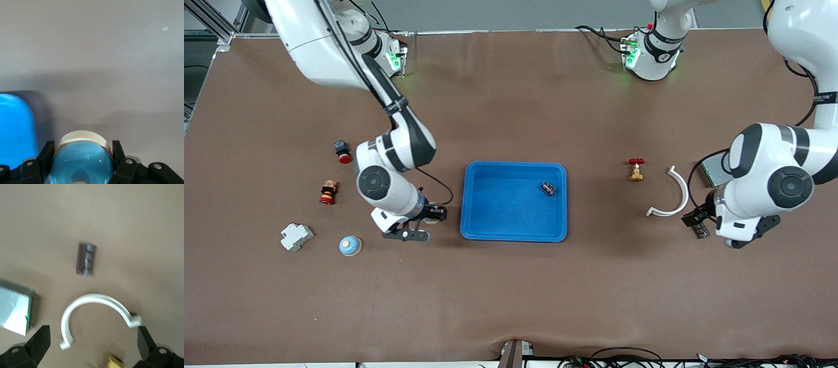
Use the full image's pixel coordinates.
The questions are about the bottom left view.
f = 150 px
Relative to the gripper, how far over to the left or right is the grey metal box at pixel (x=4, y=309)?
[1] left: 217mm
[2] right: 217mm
1
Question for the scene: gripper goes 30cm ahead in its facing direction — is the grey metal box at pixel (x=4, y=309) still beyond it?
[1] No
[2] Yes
1
